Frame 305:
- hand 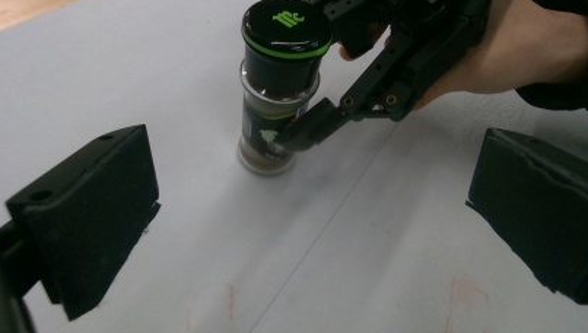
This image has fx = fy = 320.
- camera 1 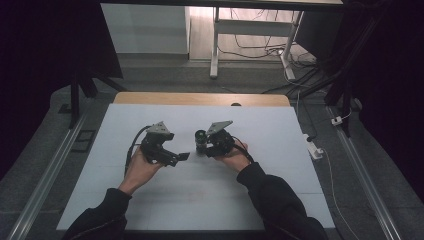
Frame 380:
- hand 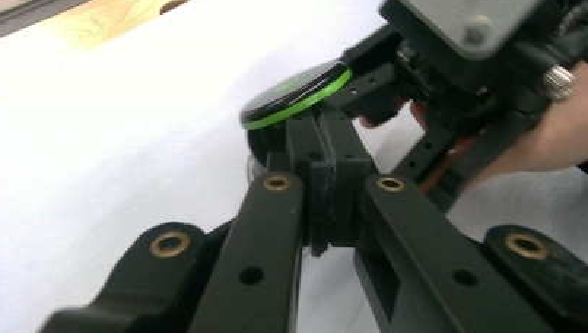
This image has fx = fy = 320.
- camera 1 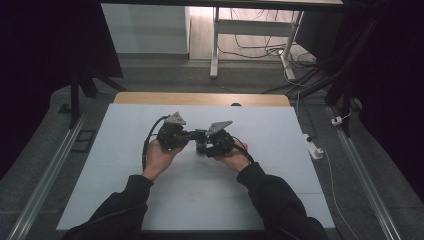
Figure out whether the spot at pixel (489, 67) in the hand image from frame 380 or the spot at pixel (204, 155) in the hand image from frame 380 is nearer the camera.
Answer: The spot at pixel (489, 67) in the hand image from frame 380.
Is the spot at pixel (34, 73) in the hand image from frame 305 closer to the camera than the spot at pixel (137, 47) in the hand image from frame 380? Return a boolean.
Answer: True
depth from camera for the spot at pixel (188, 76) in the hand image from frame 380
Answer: 270 millimeters.
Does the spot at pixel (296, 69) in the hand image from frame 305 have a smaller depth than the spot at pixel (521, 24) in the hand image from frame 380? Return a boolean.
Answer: False
